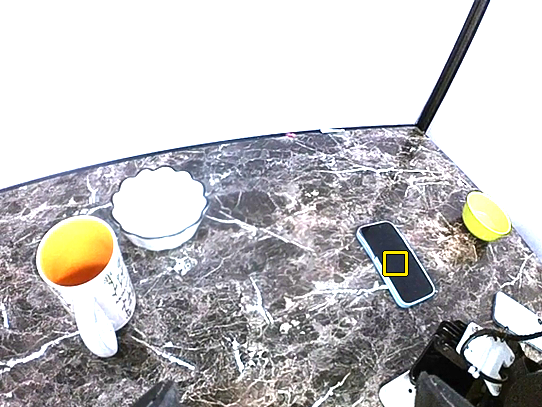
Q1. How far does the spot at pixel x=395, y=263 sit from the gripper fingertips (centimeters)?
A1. 42.0 cm away.

